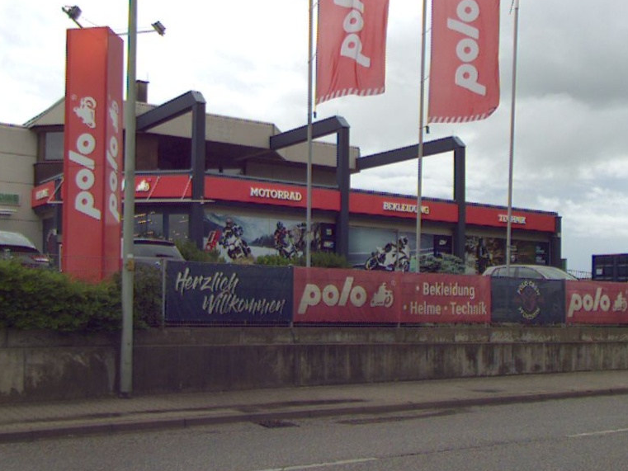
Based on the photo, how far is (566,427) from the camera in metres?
9.98

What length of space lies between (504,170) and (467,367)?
475 cm

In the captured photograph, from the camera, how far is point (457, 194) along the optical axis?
4016 cm

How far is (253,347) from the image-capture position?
13.7m

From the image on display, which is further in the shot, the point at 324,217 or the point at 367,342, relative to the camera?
the point at 324,217

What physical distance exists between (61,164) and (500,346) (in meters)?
9.72

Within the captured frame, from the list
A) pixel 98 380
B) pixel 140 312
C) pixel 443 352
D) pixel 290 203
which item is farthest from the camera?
pixel 290 203

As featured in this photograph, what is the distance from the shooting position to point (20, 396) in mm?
11174

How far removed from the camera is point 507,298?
17759mm

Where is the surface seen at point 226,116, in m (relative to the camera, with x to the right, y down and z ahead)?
(-4.28, -5.46, 39.28)

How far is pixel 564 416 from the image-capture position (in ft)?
36.1

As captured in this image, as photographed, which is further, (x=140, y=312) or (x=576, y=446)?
(x=140, y=312)

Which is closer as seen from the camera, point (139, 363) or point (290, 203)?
point (139, 363)

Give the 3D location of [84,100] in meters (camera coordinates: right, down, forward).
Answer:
(-3.77, -2.13, 13.20)

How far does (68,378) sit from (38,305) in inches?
45.2

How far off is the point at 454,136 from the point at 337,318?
26393mm

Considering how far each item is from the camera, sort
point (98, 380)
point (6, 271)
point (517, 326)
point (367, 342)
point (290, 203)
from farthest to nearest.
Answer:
point (290, 203) > point (517, 326) > point (367, 342) > point (98, 380) > point (6, 271)

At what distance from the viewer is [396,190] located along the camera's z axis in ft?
124

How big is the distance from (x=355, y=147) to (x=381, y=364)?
106ft

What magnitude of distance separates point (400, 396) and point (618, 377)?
575 centimetres

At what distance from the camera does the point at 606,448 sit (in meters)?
8.30

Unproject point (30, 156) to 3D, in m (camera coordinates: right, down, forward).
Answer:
(-12.67, -3.39, 35.56)

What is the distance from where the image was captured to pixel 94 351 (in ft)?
39.7
